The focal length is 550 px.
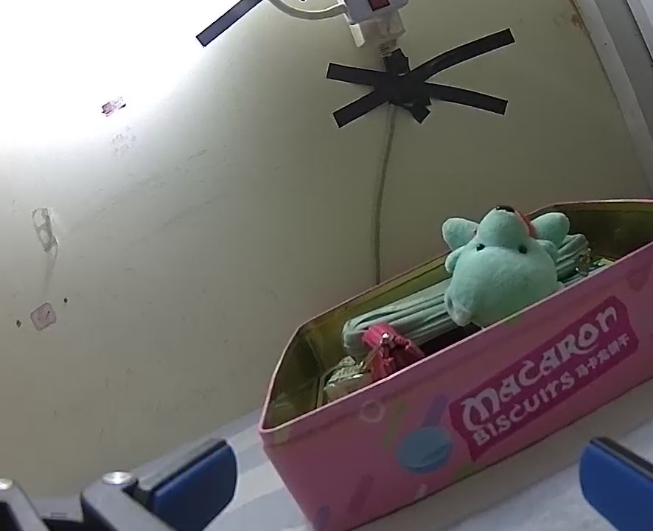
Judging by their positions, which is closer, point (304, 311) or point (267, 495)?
point (267, 495)

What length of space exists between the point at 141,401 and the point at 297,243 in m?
0.257

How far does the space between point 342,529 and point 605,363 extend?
16.6 cm

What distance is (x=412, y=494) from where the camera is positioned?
0.265 m

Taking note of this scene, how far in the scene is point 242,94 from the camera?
57.4 cm

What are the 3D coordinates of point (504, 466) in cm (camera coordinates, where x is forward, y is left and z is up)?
(25.8, -9.0, -10.3)

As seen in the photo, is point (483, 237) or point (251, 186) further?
point (251, 186)

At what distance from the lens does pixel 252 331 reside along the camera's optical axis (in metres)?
0.597

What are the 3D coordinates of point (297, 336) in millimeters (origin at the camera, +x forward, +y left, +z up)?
(521, 28, -67)

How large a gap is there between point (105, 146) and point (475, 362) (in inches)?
19.23

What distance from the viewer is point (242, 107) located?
57.5cm

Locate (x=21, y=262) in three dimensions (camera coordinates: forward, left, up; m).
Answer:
(0.583, 0.366, 0.012)

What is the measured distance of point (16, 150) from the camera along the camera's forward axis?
22.47 inches

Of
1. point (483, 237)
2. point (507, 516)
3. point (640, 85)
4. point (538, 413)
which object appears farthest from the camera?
point (640, 85)

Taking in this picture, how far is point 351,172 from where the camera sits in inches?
23.04

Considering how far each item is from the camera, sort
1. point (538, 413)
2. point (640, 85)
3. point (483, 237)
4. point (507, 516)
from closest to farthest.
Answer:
point (507, 516)
point (538, 413)
point (483, 237)
point (640, 85)

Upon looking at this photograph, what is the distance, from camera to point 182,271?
23.20 inches

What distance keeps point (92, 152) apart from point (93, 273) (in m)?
0.135

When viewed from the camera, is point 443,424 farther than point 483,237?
No

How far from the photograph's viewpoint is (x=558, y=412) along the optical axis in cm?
25.9

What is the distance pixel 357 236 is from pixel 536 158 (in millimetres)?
223

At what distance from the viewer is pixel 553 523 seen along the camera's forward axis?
0.653ft

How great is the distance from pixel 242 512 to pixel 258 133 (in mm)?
385
